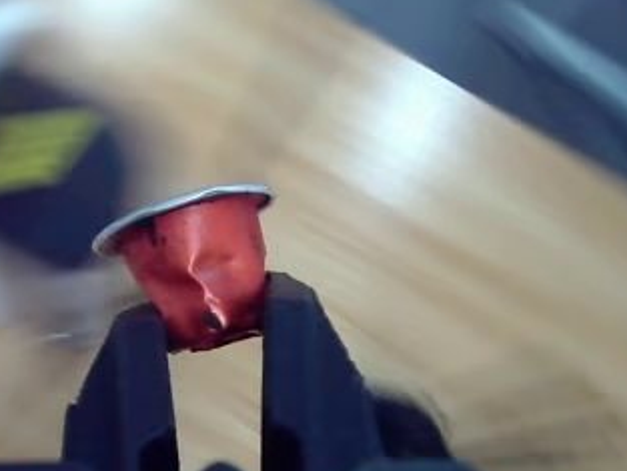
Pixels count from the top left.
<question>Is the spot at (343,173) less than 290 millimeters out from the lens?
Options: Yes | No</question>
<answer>No</answer>
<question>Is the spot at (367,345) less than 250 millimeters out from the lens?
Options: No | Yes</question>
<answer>No</answer>
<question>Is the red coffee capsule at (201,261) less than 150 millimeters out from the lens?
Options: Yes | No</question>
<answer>Yes</answer>
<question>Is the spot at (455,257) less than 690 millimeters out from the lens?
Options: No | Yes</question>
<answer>Yes</answer>
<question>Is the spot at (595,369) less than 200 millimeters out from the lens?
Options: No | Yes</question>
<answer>No</answer>
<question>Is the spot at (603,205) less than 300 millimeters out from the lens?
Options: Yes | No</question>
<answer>No</answer>
